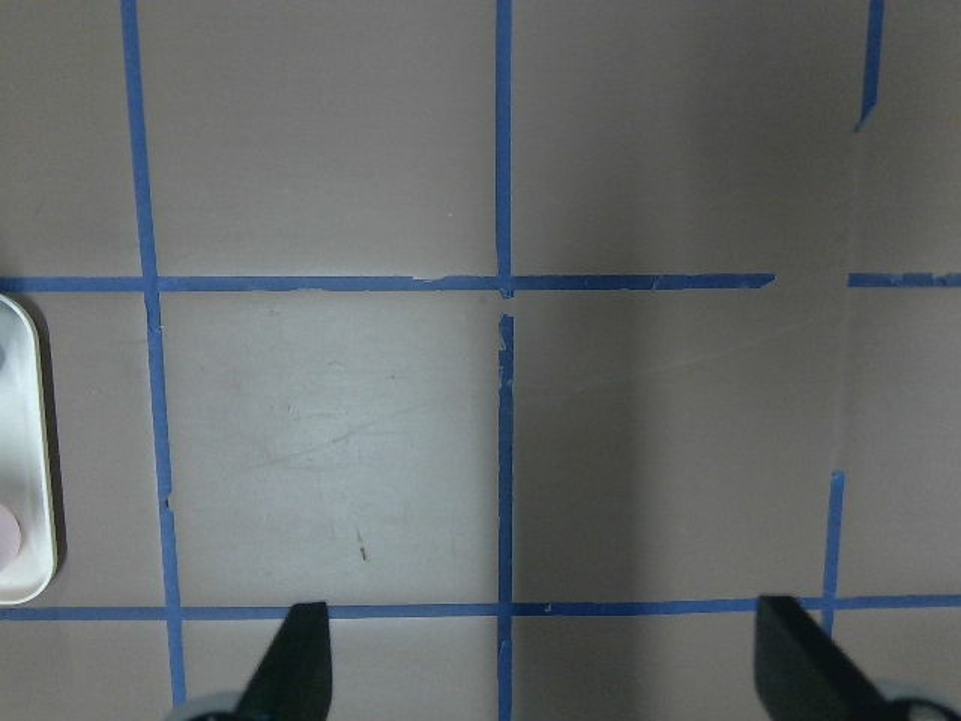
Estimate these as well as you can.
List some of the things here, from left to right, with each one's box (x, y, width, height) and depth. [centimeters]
1. pink round object: [0, 505, 21, 66]; 47.6 cm
2. white tray: [0, 296, 57, 309]; 48.1 cm

